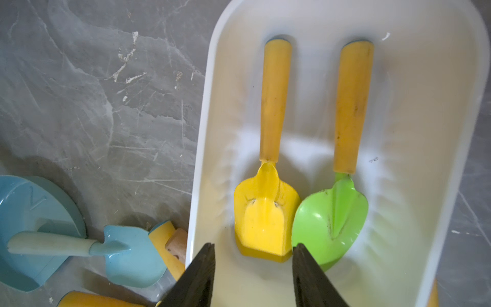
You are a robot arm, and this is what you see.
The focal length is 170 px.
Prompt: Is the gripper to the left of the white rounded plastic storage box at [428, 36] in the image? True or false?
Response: True

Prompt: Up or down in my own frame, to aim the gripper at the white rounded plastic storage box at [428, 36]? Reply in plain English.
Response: For pointing at the white rounded plastic storage box at [428, 36], the required vertical shift in gripper coordinates is up.

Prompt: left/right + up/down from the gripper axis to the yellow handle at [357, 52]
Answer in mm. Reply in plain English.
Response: To center the yellow handle at [357, 52] on the tool axis, the gripper moves 85 mm right and 94 mm up.

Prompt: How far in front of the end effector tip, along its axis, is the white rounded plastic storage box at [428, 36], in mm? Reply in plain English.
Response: For the fingertips to be even with the white rounded plastic storage box at [428, 36], the arm must advance 70 mm.

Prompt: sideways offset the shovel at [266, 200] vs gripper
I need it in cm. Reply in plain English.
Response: In the left-right direction, the shovel at [266, 200] is displaced from the claw by 1.4 cm right.

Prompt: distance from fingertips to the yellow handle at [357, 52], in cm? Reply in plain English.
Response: From the end effector fingertips to the yellow handle at [357, 52] it is 16.0 cm.

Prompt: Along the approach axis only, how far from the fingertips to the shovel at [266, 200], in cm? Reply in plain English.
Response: Looking down the gripper's axis, the fingertips are behind the shovel at [266, 200] by 6.1 cm.

